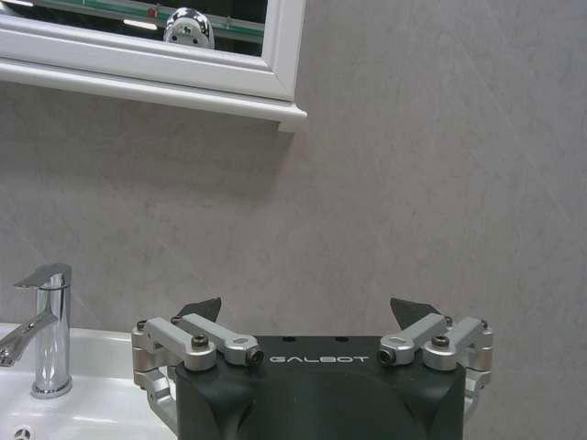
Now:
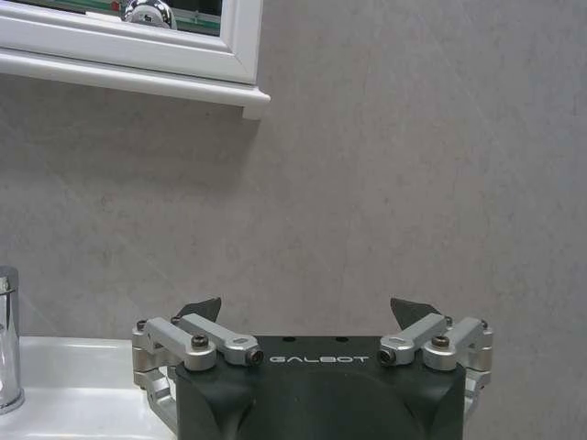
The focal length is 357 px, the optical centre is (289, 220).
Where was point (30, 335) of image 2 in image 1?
[78, 327]
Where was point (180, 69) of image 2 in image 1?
[223, 86]
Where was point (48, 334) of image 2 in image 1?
[92, 327]
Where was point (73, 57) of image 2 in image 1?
[129, 76]
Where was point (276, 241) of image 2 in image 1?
[306, 248]
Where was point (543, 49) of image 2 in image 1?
[580, 65]
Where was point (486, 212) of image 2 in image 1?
[515, 226]
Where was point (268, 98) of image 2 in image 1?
[304, 115]
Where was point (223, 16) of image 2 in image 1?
[265, 39]
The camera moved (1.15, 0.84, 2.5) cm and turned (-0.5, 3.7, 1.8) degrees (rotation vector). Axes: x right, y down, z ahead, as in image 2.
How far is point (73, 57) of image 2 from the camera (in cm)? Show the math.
Same point in image 1: (129, 76)
Lens distortion: small
With the camera's turn undone = (129, 76) rotated by (0.5, -3.7, -1.8) degrees = (95, 73)
Disparity in x = 95 - 73 = 22 px
Pixels from centre = 95 - 289 = -194 px
Depth = (focal length * move right - pixels from centre * move ahead) / disparity = (357 * 1.15 - (-194) * 2.5) / 22 = (410.55 - (-485)) / 22 = 895.55 / 22 = 40.7 cm
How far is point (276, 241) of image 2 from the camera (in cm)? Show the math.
Same point in image 1: (306, 248)
Lens distortion: small
With the camera's turn undone = (306, 248) rotated by (0.5, -3.7, -1.8) degrees = (284, 245)
Disparity in x = 284 - 276 = 8 px, too small to triangulate
Estimated depth ~ 56.3 cm
